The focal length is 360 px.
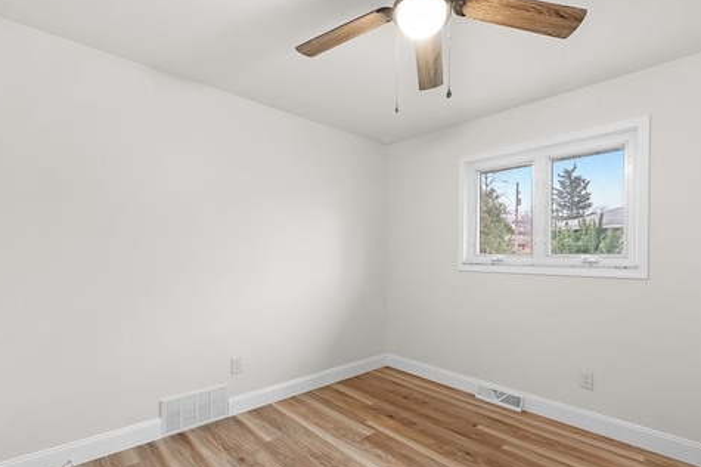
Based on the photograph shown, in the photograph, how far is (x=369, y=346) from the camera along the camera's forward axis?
11.9ft

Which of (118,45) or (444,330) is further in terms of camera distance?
(444,330)

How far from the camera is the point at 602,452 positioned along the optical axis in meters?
2.07

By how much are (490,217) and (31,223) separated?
319cm

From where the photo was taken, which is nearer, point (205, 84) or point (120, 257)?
point (120, 257)

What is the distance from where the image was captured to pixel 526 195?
2.97 metres

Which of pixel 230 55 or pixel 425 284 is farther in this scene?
pixel 425 284

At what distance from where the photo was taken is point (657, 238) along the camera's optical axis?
219cm

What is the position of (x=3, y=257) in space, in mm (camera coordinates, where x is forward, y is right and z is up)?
(1876, -1778, -134)

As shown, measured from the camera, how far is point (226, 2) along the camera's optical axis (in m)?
1.78

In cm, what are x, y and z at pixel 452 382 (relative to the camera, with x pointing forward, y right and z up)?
(313, 92, -135)

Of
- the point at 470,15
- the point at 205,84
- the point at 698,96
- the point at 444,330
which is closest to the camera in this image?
the point at 470,15

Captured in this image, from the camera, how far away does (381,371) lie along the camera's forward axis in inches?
140

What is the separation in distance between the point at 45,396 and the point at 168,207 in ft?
4.10

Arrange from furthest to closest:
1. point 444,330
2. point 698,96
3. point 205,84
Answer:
point 444,330 → point 205,84 → point 698,96

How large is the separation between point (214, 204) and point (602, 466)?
2.94 metres

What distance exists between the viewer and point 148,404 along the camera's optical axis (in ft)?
7.41

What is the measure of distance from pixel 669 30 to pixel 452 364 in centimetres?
267

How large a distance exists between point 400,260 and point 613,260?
1.83m

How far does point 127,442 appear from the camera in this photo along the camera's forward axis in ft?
7.05

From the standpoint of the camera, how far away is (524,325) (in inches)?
107

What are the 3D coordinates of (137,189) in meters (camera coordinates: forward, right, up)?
(2.31, -1.33, 0.26)

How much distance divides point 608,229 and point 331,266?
2188mm
